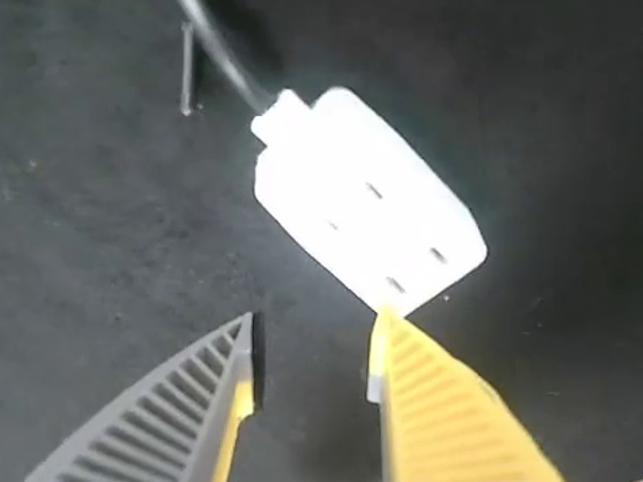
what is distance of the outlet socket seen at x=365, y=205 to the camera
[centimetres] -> 13.6 centimetres.
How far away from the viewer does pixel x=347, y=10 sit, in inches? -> 5.1 inches.
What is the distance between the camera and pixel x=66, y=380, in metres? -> 0.177 metres.
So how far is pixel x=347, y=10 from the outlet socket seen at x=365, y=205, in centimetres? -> 4.2 centimetres.
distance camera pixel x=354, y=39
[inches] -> 5.2 inches.
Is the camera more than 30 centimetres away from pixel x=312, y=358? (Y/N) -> N.
